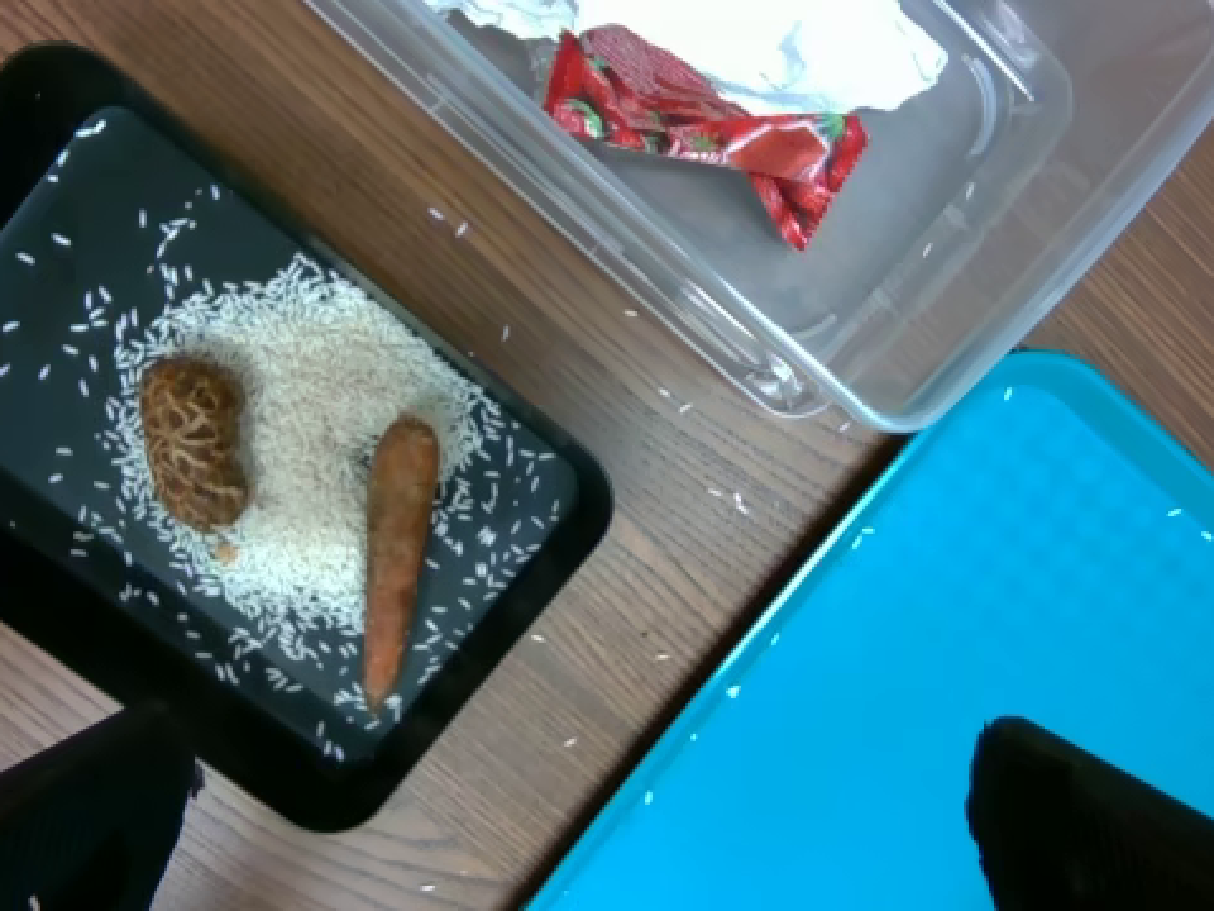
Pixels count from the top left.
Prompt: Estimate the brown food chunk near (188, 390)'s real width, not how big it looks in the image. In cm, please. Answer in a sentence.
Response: To fit around the brown food chunk near (188, 390), the fingers should spread 3.3 cm.

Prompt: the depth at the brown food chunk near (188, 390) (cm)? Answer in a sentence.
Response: The photo places the brown food chunk near (188, 390) at a depth of 30.8 cm.

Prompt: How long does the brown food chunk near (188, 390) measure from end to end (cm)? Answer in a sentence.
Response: Lengthwise, the brown food chunk near (188, 390) comes in at around 6.7 cm.

